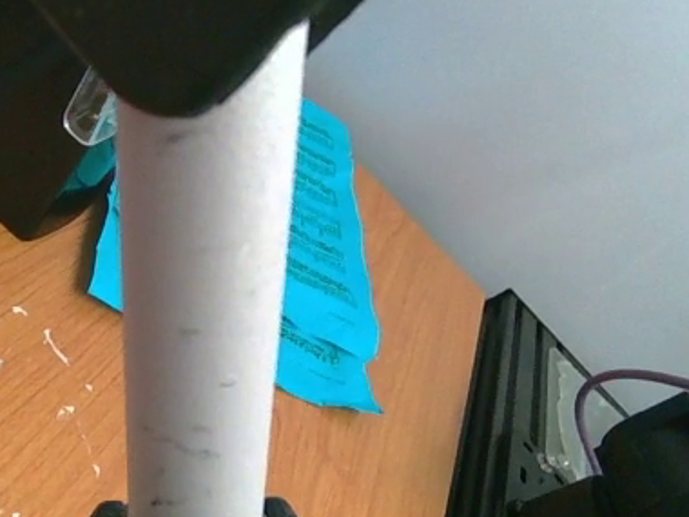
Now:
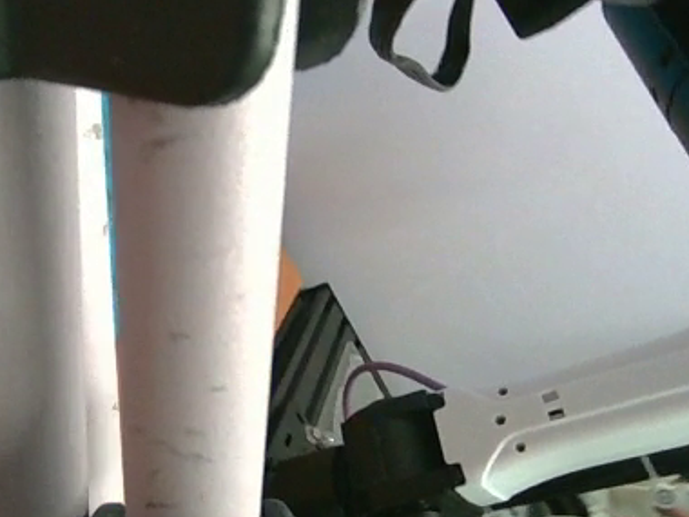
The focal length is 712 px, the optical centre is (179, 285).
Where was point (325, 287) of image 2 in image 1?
[509, 293]
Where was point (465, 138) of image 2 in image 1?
[642, 101]
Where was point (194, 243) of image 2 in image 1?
moved
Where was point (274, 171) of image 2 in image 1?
moved
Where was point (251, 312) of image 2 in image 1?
moved
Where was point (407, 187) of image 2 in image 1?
[583, 169]
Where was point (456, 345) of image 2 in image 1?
[680, 329]
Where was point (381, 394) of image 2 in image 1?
[603, 399]
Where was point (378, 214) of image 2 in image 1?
[555, 205]
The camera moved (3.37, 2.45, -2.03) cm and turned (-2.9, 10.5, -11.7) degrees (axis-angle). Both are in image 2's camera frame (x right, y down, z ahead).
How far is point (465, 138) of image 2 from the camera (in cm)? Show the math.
Same point in image 1: (642, 101)
Lens distortion: too large to triangulate
Depth by eye ≈ 66.9 cm
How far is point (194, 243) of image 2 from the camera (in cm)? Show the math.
Same point in image 1: it moved, so can't triangulate
Depth by eye ≈ 5.8 cm
